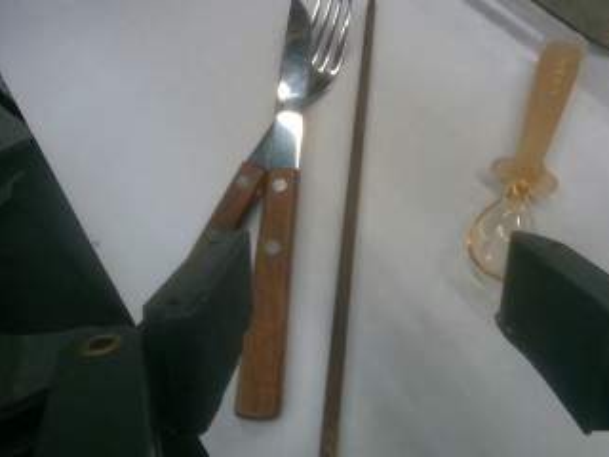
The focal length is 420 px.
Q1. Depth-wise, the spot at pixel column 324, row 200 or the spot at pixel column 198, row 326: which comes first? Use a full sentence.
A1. Looking at the spot at pixel column 324, row 200 and the spot at pixel column 198, row 326, what sits nearer the lens is the spot at pixel column 198, row 326.

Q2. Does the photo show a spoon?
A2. Yep

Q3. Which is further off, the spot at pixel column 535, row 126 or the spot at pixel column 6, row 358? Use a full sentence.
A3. In this photo, of the spot at pixel column 535, row 126 and the spot at pixel column 6, row 358, the more distant one is the spot at pixel column 6, row 358.

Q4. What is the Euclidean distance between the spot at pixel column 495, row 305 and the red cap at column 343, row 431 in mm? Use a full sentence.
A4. I can't find the red cap in this picture.

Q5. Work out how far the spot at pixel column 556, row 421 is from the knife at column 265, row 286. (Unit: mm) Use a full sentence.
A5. A straight line from the spot at pixel column 556, row 421 to the knife at column 265, row 286 would be 113 millimeters long.

